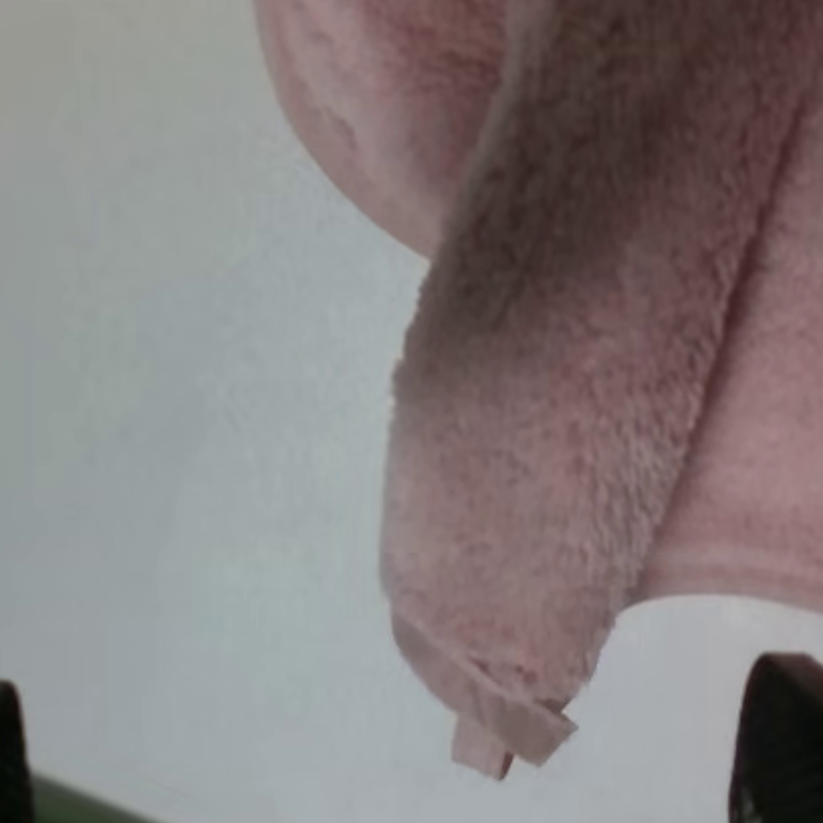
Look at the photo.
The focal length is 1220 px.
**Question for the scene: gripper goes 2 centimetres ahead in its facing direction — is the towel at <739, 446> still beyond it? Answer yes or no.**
Yes.

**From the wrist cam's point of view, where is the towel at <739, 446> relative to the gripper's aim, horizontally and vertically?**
Right 4.7 centimetres and up 1.9 centimetres.

